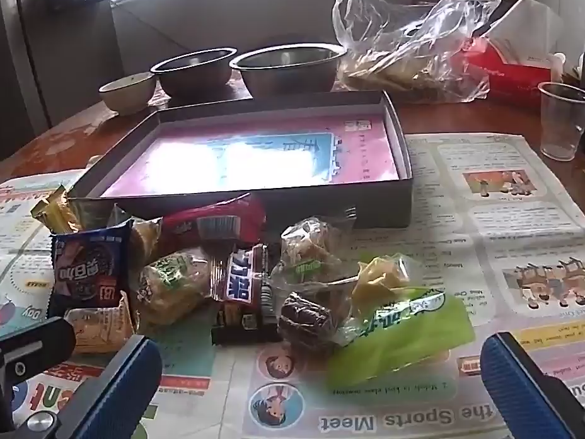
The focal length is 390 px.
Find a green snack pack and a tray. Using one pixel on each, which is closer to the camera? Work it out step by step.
Green snack pack: at (423, 323), depth ≈ 17.7 cm
Tray: at (287, 147), depth ≈ 40.0 cm
Depths: 17.7 < 40.0
Answer: green snack pack
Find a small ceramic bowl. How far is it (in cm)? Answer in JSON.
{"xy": [126, 96], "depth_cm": 58.6}
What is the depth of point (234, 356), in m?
0.203
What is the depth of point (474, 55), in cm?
50.8
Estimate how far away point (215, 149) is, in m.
0.413
